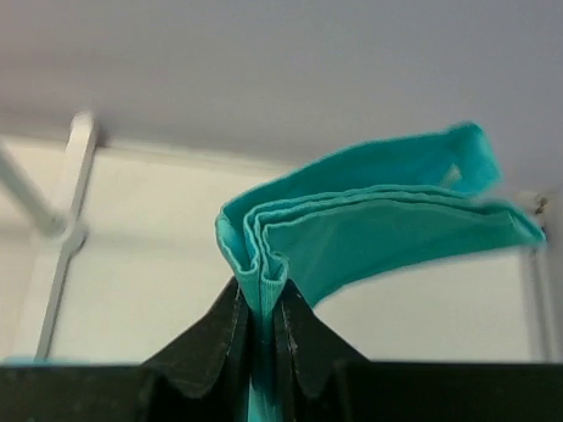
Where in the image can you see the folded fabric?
(362, 221)

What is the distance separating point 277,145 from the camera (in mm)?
676

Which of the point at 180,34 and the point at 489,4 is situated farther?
the point at 180,34

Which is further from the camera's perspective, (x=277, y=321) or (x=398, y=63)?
(x=398, y=63)

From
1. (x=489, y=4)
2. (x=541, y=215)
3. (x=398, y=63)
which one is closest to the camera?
(x=489, y=4)

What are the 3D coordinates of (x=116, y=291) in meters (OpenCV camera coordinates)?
(-0.192, 0.093, 0.547)

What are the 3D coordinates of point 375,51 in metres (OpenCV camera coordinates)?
(0.101, -0.172, 0.524)

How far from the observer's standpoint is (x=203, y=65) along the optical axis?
58.0cm

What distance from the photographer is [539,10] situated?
45.7 cm

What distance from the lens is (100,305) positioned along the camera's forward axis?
1.761ft

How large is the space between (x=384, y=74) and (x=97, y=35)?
0.343 meters

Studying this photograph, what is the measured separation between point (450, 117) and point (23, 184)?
0.488 m

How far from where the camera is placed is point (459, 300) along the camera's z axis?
55.8cm

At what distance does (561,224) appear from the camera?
62.9cm

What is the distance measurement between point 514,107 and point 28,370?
60.8 cm

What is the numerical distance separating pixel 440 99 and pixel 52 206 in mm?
477

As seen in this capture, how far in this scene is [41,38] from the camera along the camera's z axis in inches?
23.10

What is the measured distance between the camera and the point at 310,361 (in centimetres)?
7.9
